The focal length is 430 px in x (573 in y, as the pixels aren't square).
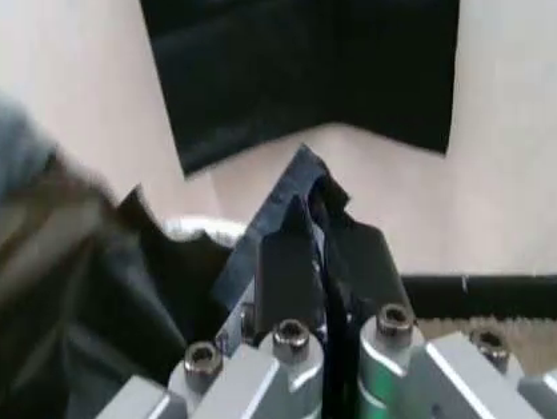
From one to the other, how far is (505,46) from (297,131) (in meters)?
0.22

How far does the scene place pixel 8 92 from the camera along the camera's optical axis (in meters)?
0.56

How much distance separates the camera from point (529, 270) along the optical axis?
53.1 centimetres

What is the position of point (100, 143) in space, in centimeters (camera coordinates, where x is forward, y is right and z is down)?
(56.5, -23.6, -6.6)

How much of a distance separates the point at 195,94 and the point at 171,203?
174 millimetres

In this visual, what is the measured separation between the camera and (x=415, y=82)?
1.328 feet

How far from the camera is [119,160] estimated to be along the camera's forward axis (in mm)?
572

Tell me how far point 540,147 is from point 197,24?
14.54 inches

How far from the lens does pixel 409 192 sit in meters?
0.52

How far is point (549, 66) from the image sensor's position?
16.88 inches

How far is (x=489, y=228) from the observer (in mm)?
517

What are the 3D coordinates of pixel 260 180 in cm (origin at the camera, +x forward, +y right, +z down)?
(54.6, -2.4, -2.7)

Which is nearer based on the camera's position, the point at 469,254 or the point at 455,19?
the point at 455,19

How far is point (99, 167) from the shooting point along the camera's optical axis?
1.914 feet

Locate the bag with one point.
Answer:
[43, 331]

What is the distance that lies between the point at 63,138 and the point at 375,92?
16.22 inches
